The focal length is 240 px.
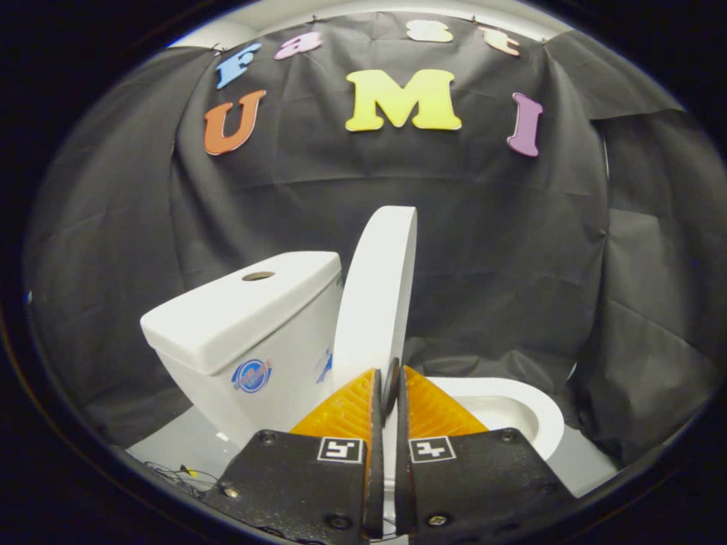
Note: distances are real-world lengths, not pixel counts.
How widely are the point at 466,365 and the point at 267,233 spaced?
1.13 metres

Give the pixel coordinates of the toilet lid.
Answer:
(379,294)

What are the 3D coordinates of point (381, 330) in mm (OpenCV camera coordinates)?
(10, 39, 139)

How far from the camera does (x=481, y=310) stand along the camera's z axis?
95.0 cm

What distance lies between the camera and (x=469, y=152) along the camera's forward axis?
0.70 m

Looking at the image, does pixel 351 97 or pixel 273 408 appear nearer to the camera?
pixel 273 408

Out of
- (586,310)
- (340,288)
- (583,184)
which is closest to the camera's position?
(340,288)

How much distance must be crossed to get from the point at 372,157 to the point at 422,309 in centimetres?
71.5

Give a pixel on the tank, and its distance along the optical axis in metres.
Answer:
[244,326], 0.199 metres

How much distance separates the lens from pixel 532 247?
0.80 meters

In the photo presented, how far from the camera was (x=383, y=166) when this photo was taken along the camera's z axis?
776 millimetres

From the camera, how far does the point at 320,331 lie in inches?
14.49

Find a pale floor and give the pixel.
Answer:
(185,446)

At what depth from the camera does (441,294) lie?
956 millimetres

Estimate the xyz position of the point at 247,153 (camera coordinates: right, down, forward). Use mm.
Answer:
(-493, -554, 797)

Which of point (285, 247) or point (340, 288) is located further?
point (285, 247)

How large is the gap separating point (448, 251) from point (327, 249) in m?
0.46

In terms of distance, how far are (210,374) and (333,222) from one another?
79.8 cm

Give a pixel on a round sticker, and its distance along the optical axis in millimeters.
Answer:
[251, 375], 201 millimeters

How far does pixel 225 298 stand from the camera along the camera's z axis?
0.24 m

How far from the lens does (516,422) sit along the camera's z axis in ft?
1.20
